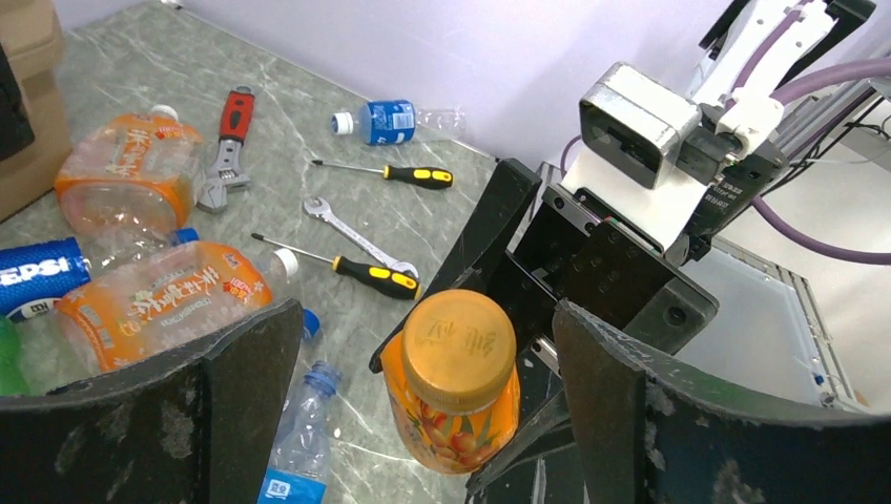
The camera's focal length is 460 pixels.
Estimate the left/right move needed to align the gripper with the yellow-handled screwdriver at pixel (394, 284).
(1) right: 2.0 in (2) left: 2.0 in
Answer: (2) left: 2.0 in
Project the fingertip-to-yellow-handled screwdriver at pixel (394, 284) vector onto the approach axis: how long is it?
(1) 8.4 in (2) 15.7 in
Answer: (1) 8.4 in
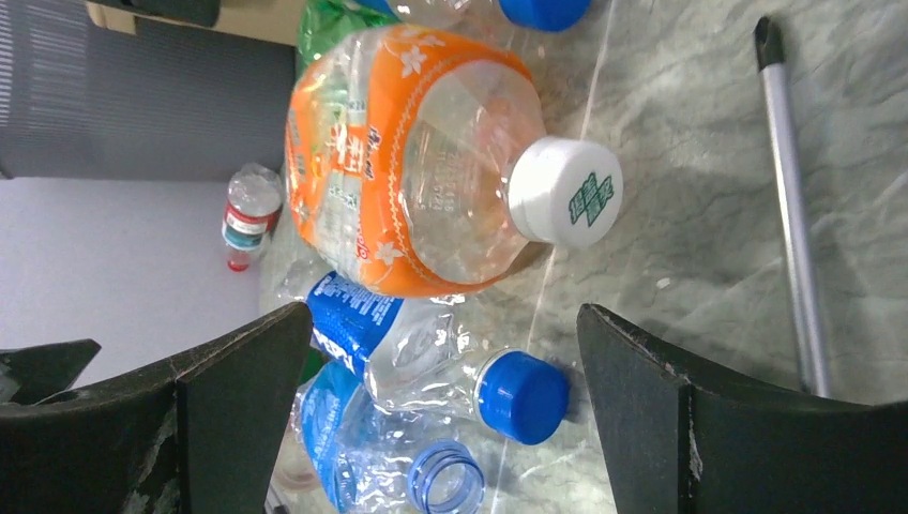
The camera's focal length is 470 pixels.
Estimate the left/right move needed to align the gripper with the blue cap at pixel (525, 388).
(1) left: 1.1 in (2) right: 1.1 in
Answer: (2) right: 1.1 in
